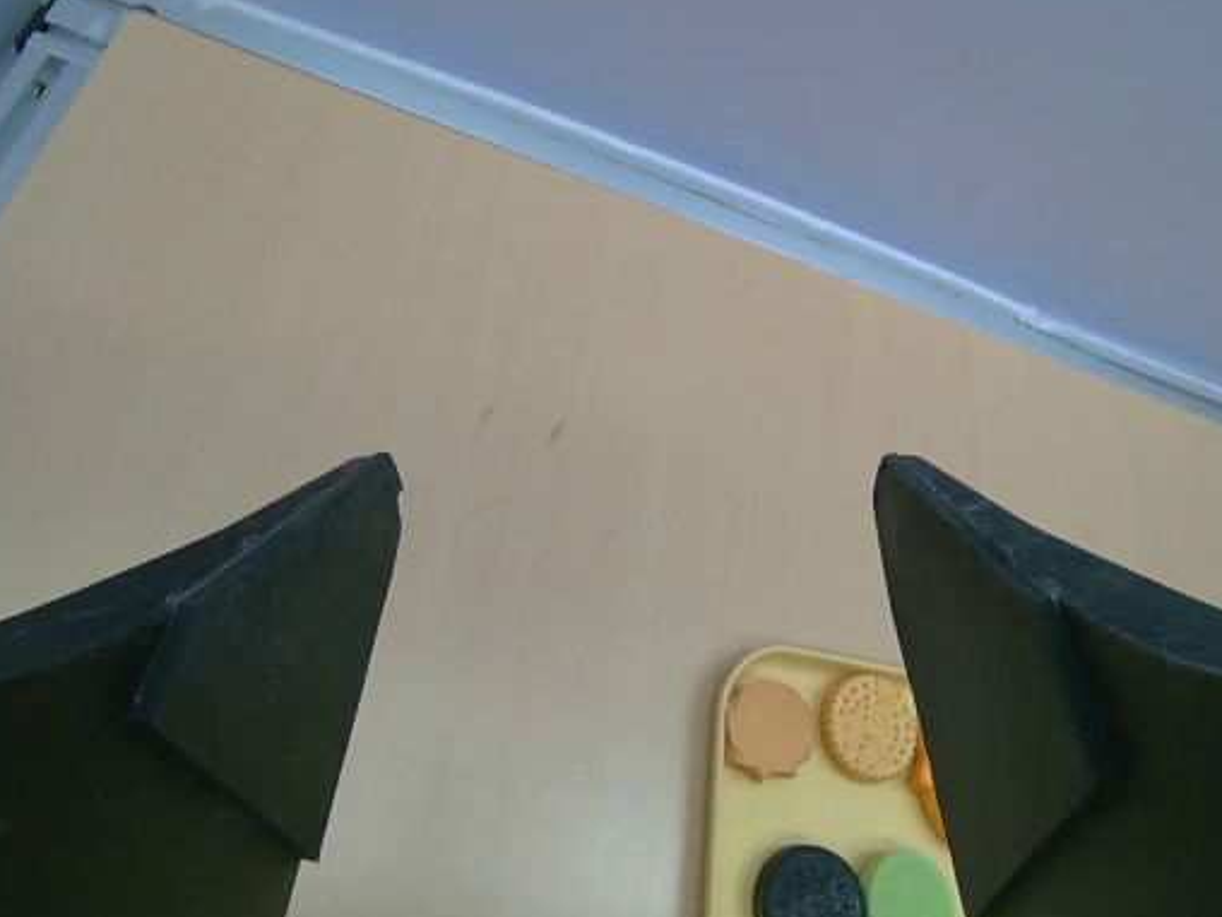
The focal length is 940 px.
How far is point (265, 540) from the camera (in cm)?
10.5
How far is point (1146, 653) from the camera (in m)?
0.070
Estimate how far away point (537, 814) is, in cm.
36.8
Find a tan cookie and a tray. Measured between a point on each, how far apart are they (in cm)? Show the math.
Tan cookie: at (867, 711), depth ≈ 43.6 cm
Tray: at (819, 807), depth ≈ 41.4 cm
Offset in the image plane ≈ 4.3 cm
Depth offset = 43.6 − 41.4 = 2.2 cm
Distance = √(offset in the image plane² + depth offset²) = √(4.3² + 2.2²) = 4.8 cm
